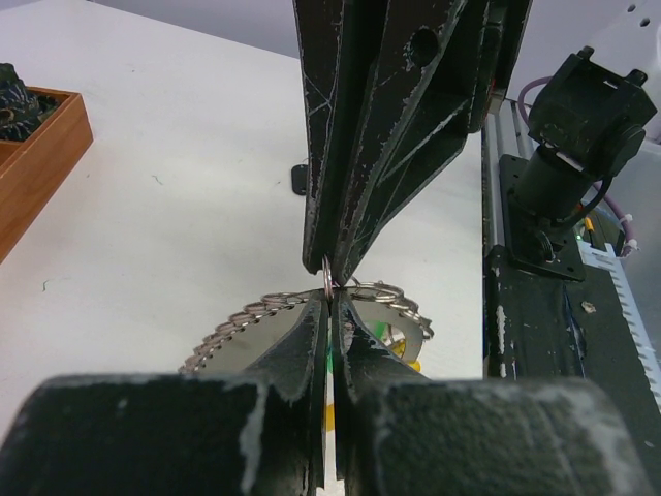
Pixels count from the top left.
the spot at (360, 186) camera depth: 12.4 centimetres
real distance the spot at (2, 312) to the spot at (391, 35): 28.7 centimetres
the spot at (392, 143) distance from lens: 11.8 centimetres
camera range to the spot at (2, 312): 25.2 centimetres
depth order the spot at (225, 38) vs the spot at (295, 262) - farther: The spot at (225, 38)
farther object (the spot at (59, 153) | the spot at (391, 35)): The spot at (59, 153)
